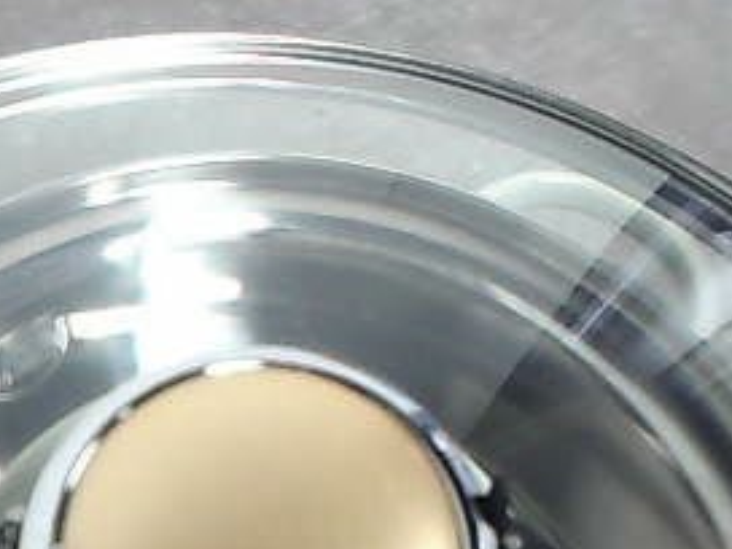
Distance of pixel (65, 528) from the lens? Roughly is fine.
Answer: 11 cm or so.
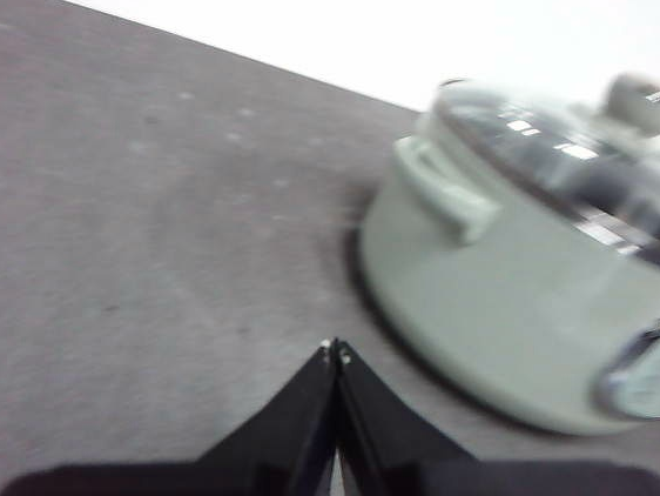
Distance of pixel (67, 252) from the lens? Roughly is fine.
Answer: 31 cm or so.
